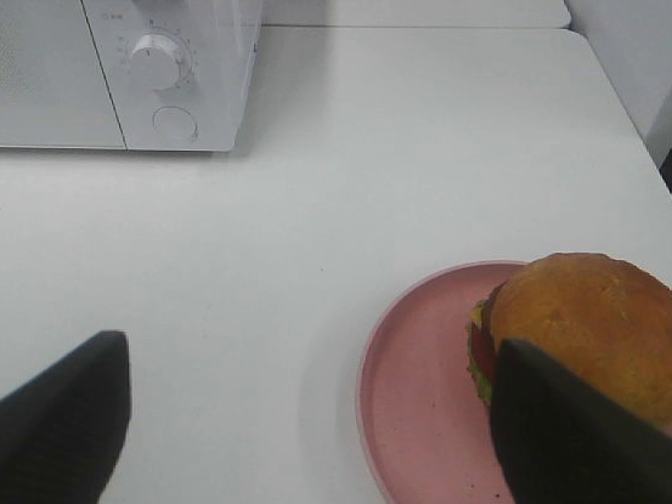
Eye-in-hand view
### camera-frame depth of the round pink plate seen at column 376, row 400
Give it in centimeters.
37.7 centimeters

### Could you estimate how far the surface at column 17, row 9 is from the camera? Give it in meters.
0.420 meters

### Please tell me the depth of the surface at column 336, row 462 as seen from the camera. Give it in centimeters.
36.0 centimeters

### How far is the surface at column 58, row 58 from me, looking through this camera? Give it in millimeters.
449 millimeters

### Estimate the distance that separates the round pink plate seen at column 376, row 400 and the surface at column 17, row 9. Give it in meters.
0.365 meters

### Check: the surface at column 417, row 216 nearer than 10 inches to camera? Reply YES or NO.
NO

